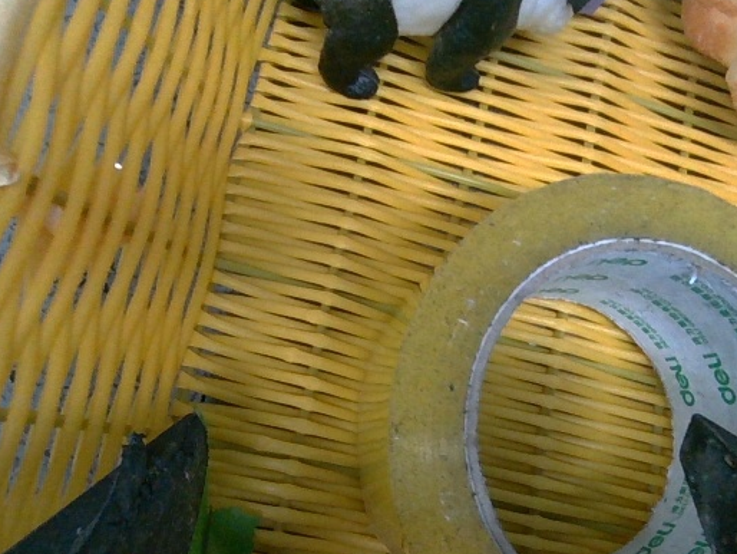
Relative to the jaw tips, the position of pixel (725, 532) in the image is lower.
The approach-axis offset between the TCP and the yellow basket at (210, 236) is 65 mm.
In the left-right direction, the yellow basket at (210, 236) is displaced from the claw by 57 mm left.
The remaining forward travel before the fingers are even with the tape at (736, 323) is 35 mm.
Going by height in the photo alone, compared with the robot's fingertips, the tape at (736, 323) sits higher.
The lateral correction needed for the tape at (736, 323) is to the right.
